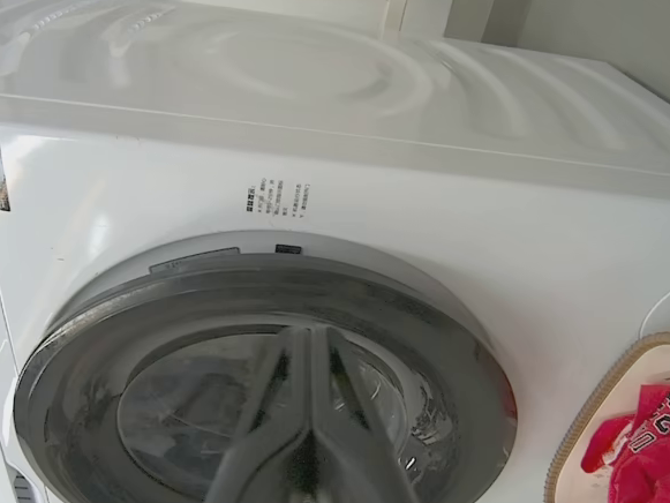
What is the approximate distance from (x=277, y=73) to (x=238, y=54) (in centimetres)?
6.7

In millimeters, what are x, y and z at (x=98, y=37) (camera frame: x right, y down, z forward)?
(-251, -227, 606)

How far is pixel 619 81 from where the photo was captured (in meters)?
0.759

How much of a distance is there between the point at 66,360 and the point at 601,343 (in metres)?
0.478

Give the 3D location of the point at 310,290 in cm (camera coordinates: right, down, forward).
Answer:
(-1.9, 3.0, 43.8)

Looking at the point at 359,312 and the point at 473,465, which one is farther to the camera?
the point at 473,465

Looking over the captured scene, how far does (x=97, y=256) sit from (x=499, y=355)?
1.209ft

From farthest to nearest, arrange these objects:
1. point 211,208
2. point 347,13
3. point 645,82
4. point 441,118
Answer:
1. point 347,13
2. point 645,82
3. point 441,118
4. point 211,208

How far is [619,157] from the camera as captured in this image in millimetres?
505

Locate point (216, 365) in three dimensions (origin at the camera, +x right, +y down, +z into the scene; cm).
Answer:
(-11.7, 11.1, 54.7)

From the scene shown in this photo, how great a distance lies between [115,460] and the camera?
58.0 centimetres

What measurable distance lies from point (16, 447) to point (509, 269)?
539mm

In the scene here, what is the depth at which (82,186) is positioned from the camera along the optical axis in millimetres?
423

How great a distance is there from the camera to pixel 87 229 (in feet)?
1.453

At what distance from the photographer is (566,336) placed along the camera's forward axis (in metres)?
0.528

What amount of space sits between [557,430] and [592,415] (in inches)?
1.71

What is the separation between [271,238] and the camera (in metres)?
0.456

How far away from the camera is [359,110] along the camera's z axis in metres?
0.524

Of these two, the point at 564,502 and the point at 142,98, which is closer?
the point at 142,98

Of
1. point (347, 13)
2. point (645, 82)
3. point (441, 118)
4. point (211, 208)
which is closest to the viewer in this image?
point (211, 208)

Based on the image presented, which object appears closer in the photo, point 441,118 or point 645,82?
point 441,118

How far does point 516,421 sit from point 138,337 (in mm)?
354

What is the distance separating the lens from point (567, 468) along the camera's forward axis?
0.606m
